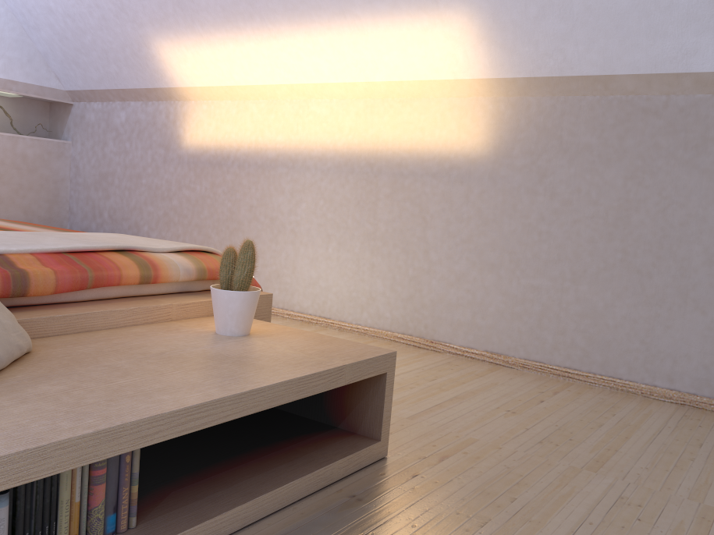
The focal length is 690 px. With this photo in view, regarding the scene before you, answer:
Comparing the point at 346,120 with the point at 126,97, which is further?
the point at 126,97

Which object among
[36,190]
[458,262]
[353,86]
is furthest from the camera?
[36,190]

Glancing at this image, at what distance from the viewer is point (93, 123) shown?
4.90 metres

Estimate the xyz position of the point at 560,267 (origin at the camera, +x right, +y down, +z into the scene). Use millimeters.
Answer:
(902, -2, 3071)

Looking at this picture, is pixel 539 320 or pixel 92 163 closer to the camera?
pixel 539 320

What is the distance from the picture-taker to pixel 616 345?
2952 millimetres

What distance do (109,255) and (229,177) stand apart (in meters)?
2.15

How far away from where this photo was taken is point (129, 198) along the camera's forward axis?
4.70 metres

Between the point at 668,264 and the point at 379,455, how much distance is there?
1.60 m

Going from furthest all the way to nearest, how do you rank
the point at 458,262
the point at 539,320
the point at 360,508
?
the point at 458,262 → the point at 539,320 → the point at 360,508

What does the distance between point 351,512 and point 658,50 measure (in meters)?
2.14

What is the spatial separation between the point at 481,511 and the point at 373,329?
198 centimetres

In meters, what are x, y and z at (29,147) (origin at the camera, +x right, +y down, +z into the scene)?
(-2.27, -0.84, 4.78)

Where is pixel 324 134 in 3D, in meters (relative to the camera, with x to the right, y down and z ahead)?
(-0.18, -0.73, 3.77)

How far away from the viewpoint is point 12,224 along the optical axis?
9.35 feet

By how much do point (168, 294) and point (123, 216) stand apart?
8.96ft

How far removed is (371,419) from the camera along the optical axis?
1934 millimetres

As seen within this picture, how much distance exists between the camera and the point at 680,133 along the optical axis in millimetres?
2780

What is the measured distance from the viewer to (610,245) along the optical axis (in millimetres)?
2949

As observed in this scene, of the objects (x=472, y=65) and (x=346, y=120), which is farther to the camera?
(x=346, y=120)

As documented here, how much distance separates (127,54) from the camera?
430 centimetres

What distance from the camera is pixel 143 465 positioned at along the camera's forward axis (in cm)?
162

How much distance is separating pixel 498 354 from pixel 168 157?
2.51 metres
